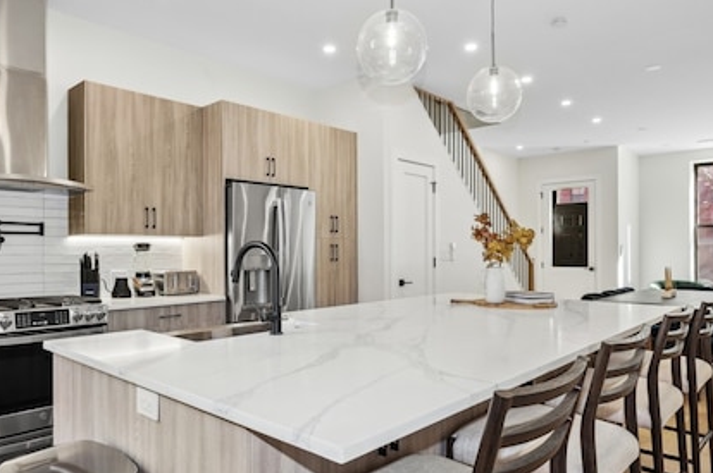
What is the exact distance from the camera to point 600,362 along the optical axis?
1565 mm

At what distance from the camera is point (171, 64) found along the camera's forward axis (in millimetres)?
4496

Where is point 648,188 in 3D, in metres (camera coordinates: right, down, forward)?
(5.05, -0.83, 9.62)

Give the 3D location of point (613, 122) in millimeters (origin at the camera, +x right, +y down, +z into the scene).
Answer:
(3360, -1479, 7267)

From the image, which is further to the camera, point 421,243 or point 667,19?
point 421,243

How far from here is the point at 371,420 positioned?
108 centimetres

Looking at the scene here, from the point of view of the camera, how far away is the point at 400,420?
108 centimetres

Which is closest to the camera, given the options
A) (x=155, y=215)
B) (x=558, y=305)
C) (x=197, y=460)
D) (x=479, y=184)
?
(x=197, y=460)

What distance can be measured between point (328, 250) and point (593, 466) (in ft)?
11.7

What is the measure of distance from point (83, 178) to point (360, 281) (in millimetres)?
2692

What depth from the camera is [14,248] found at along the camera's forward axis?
11.8ft

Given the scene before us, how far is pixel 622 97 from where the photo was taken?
610 cm

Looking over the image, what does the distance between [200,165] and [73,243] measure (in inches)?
44.1

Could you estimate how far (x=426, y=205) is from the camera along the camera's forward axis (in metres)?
5.76

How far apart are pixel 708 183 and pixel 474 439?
934 cm

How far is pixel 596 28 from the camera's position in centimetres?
425

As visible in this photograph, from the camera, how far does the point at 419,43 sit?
2.55 m

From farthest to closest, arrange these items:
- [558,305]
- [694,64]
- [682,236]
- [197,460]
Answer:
[682,236], [694,64], [558,305], [197,460]

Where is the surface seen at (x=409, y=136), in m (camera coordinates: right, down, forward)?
(0.52, -1.00, 5.48)

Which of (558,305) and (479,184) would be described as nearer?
(558,305)

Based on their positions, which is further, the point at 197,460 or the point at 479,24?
the point at 479,24

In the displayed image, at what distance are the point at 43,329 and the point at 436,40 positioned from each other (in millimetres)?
3505

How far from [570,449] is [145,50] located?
415 centimetres
